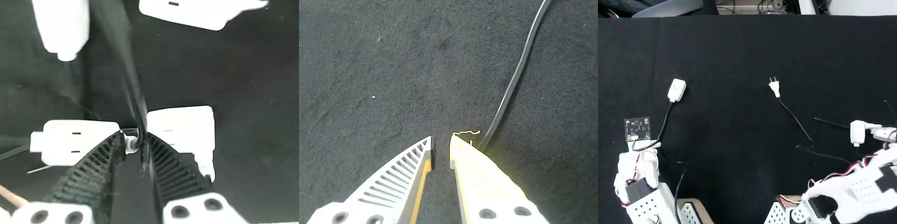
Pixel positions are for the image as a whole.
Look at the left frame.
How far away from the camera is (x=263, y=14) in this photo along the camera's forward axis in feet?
0.43

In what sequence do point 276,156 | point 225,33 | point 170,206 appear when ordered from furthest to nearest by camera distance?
point 276,156
point 225,33
point 170,206

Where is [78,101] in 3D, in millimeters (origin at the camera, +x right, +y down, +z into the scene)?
(-52, -6, 162)

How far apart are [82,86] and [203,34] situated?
3.63 inches

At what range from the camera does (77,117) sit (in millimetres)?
169

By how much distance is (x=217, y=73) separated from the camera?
14.9 centimetres

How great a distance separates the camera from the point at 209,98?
157mm

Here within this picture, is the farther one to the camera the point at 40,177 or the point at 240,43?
the point at 40,177

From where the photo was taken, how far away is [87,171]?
9.4 cm

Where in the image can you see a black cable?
[117, 56]

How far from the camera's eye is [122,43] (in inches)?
5.61

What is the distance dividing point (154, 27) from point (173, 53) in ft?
0.07

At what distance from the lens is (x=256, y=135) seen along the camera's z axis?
0.555ft

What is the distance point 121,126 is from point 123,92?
3.0 cm

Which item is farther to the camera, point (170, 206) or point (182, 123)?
point (182, 123)

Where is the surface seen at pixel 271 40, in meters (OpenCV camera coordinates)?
(0.080, -0.044, 0.138)

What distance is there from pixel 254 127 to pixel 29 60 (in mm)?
171

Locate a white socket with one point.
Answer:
(75, 142)

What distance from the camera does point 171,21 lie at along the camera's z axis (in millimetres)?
135
